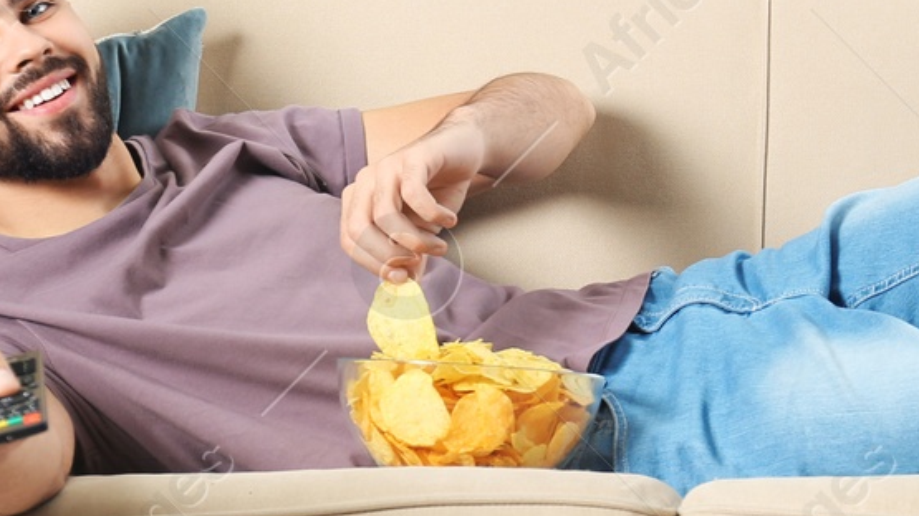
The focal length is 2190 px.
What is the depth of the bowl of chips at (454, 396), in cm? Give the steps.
Edges: (342, 396), (597, 399)
Actual size ≈ 18.7 cm
Apparent size = √((597 − 342)² + (399 − 396)²) = 255 px
Distance from the camera = focal length × actual size / apparent size = 2190 × 18.7 / 255 = 160.6 cm
